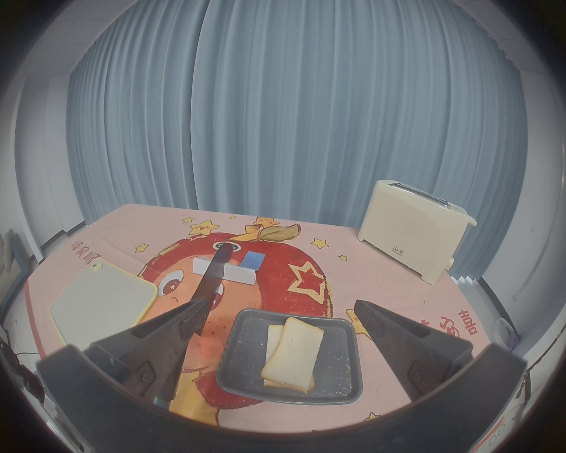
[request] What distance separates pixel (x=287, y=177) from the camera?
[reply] about 86.3cm
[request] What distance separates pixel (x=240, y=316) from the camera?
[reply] about 17.9cm
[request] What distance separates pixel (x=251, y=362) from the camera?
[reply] about 13.7cm
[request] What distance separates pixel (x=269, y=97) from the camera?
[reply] about 66.3cm
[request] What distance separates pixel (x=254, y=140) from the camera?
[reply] about 78.4cm
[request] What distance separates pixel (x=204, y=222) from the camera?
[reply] about 41.4cm
